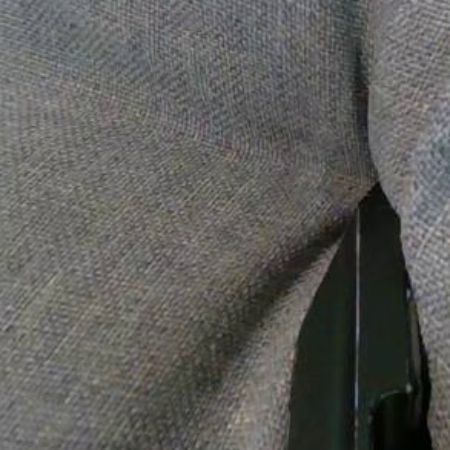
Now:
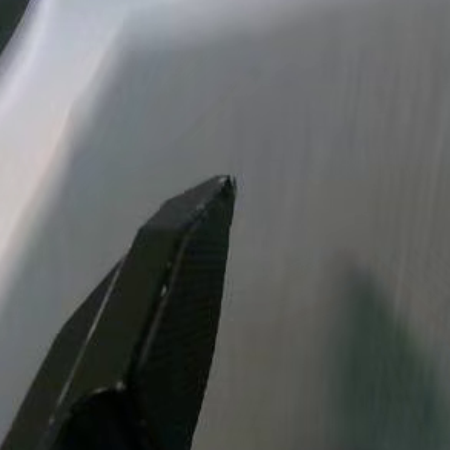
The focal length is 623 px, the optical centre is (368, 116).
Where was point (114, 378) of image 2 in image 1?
on the gripper
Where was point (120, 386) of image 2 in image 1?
on the gripper
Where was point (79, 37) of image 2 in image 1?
out of view
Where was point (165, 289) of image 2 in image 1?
on the gripper
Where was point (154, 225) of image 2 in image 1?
on the gripper
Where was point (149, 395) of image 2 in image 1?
on the gripper
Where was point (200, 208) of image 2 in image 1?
on the gripper
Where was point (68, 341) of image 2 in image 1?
on the gripper
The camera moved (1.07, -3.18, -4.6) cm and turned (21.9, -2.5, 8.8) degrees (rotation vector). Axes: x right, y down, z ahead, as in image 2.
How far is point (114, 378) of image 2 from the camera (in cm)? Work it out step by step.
Same point in image 1: it moves with the camera, so can't triangulate
Depth by eye ≈ 6.6 cm
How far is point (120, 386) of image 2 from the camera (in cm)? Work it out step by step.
Same point in image 1: it moves with the camera, so can't triangulate
Depth by eye ≈ 6.5 cm
